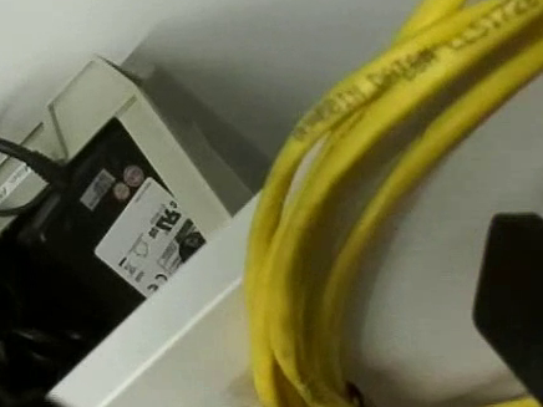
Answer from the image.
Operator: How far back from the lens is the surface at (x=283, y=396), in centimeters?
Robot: 21 centimeters
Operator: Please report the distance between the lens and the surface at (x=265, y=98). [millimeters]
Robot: 583 millimeters
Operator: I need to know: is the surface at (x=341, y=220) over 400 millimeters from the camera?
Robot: No
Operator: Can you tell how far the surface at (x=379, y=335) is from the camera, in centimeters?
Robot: 23 centimeters
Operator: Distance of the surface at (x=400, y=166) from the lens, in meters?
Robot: 0.19 meters
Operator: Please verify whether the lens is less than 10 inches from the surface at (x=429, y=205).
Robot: Yes
